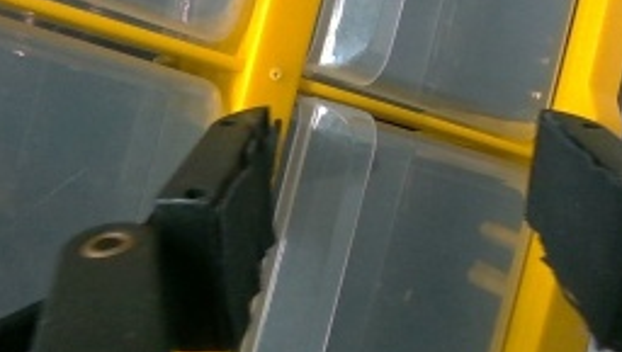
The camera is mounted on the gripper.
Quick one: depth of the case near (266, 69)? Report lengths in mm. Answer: about 106 mm
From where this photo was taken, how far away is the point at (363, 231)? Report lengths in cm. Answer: about 12.2 cm
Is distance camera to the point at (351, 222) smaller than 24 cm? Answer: yes
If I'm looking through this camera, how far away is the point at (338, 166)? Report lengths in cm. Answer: about 11.3 cm
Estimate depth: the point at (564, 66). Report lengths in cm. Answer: about 14.8 cm
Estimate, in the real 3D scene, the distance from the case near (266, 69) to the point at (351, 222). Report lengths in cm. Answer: about 3.7 cm
